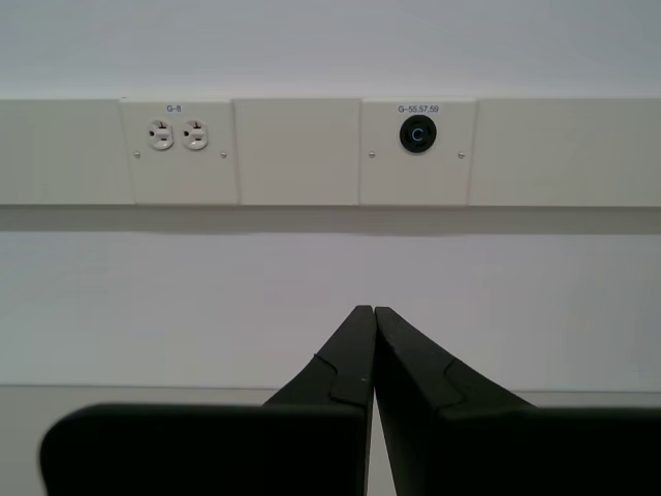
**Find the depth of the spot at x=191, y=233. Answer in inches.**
The spot at x=191, y=233 sits about 20.4 in away.

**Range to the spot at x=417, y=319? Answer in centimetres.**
About 56.1 cm.

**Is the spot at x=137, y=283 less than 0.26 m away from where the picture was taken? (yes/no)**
no

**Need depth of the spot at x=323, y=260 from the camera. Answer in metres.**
Looks like 0.531 m.

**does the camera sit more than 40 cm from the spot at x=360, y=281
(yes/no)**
yes

